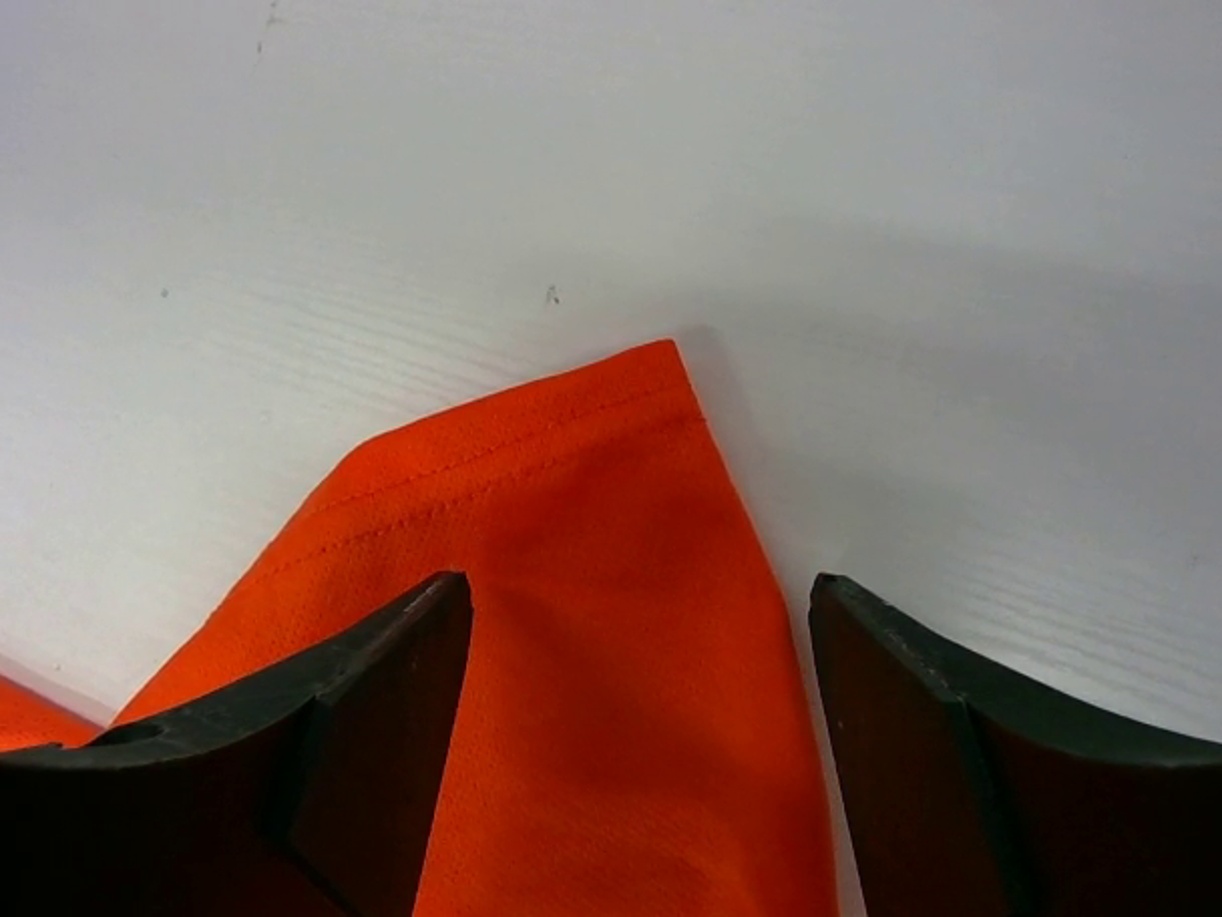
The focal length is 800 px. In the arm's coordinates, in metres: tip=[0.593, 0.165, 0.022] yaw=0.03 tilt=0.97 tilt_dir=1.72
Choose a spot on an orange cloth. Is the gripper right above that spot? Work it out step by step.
Orange cloth: pixel (632, 809)
Where the gripper would land: (643, 589)
Error right in the image ≈ -0.002 m
Error up in the image ≈ -0.041 m
Image right, in the arm's axes = (cos(yaw), sin(yaw)) = (cos(0.03), sin(0.03)) = (1.000, 0.030)
Image up, in the arm's axes = (-sin(yaw), cos(yaw)) = (-0.030, 1.000)
Move = error right · image right + error up · image up = -0.002 · (1.000, 0.030) + (-0.041) · (-0.030, 1.000) = (-0.001, -0.041) m
Goal = tip + move = (0.593, 0.165) + (-0.001, -0.041) = (0.592, 0.124) m
Distance to move = √((-0.001)² + (-0.041)²) = 0.041 m
Lined up (within 0.02 m)? 0.041 ≥ 0.02, so no
